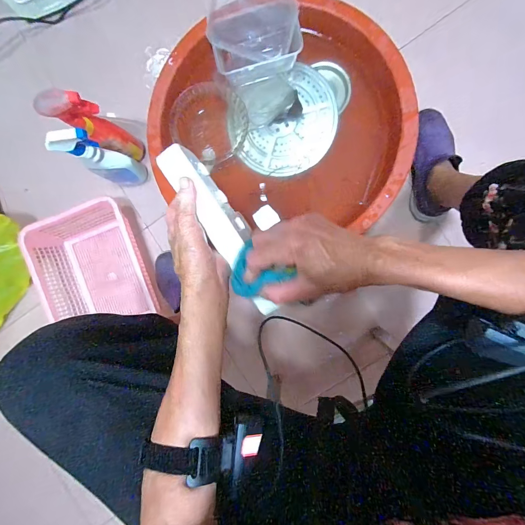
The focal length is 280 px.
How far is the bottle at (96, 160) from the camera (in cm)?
60.3
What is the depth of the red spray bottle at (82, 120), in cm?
57.7
